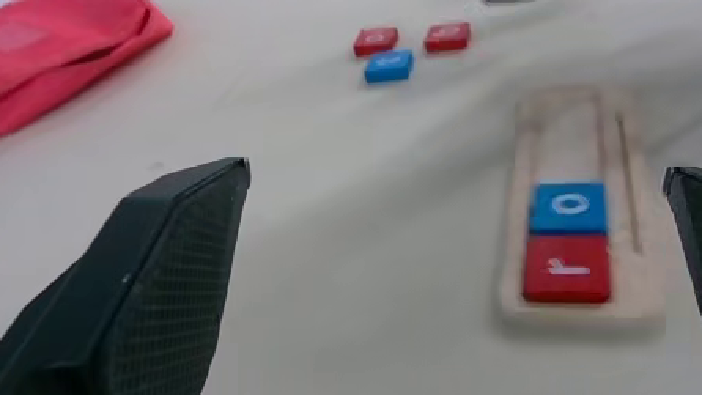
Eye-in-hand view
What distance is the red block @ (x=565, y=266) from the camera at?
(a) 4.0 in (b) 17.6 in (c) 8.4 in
(c) 8.4 in
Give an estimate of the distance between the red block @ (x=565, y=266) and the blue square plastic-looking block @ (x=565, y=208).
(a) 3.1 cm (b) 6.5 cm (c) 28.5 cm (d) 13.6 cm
(a) 3.1 cm
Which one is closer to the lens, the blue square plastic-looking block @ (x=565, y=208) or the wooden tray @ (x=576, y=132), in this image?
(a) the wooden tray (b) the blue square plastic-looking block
(b) the blue square plastic-looking block
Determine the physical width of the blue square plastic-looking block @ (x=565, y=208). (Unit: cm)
2.8 cm
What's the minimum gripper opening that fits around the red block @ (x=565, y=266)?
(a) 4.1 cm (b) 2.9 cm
(b) 2.9 cm
